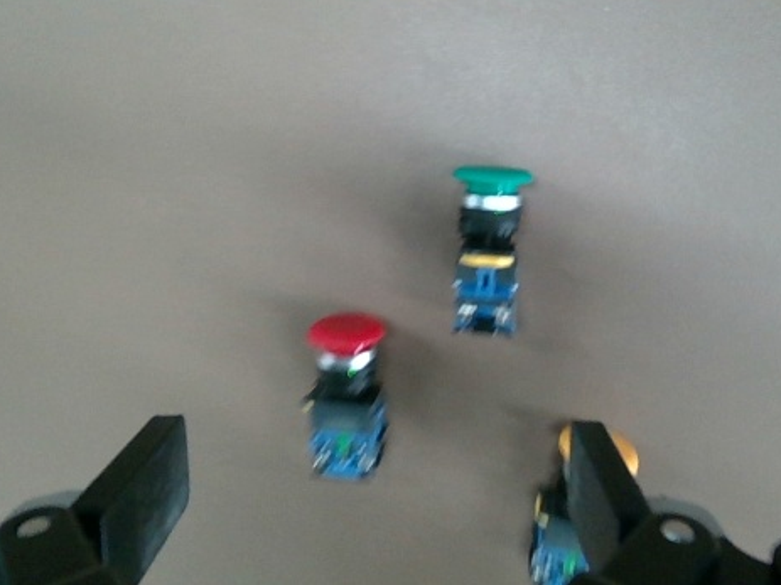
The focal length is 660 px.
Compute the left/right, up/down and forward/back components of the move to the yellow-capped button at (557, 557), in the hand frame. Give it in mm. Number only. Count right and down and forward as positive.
[76, 134, 141]
